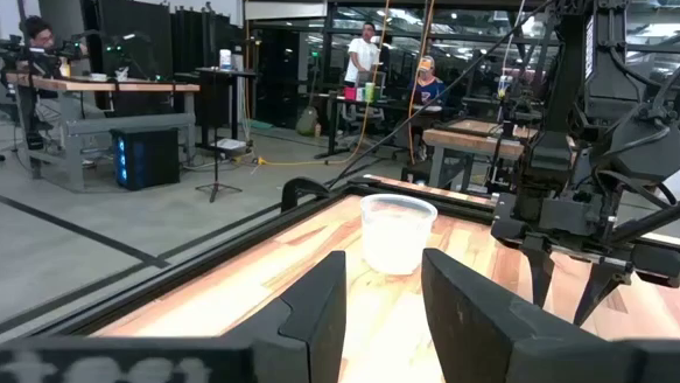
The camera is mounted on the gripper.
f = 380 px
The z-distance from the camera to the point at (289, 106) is 513.6 cm.
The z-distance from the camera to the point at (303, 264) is 51.6 cm.
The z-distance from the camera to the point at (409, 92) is 396.2 cm.
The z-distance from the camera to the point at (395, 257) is 49.5 cm.
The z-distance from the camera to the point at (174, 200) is 298.7 cm.
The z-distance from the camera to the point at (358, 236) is 61.7 cm.
